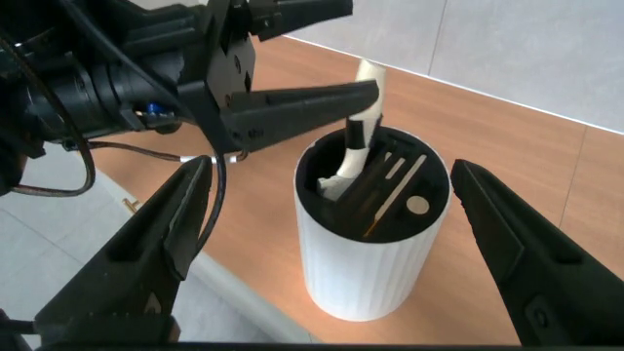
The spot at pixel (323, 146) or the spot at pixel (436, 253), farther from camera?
the spot at pixel (436, 253)
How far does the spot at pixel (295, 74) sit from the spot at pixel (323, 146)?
about 56.5 centimeters
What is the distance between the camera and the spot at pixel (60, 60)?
about 18.9 centimeters
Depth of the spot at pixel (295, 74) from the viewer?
about 83.3 centimeters
